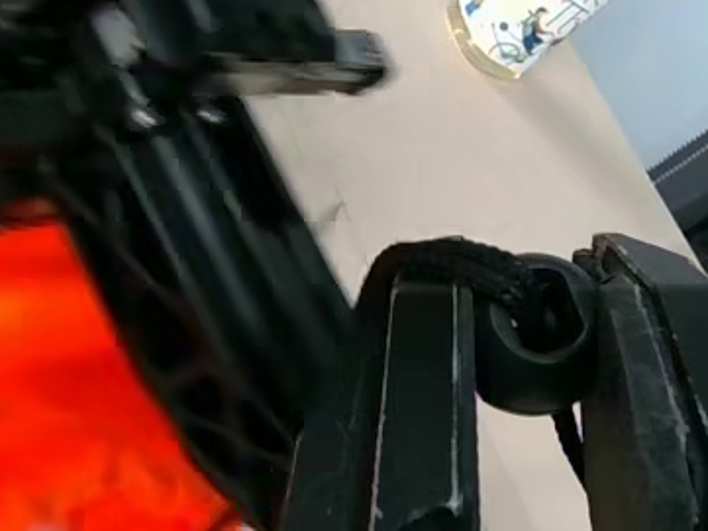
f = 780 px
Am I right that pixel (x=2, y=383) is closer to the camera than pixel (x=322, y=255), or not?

Nope

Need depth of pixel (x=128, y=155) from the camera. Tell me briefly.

Roughly 10.6 cm.

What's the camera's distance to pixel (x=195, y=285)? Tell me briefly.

About 10.7 cm.

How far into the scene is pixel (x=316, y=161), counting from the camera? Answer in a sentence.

The camera is 35.1 cm from pixel (x=316, y=161).

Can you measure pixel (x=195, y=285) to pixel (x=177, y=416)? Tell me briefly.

About 2.3 cm apart.

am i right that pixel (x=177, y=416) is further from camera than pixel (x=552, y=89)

Nope

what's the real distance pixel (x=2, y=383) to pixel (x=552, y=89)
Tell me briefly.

About 46.2 cm apart.

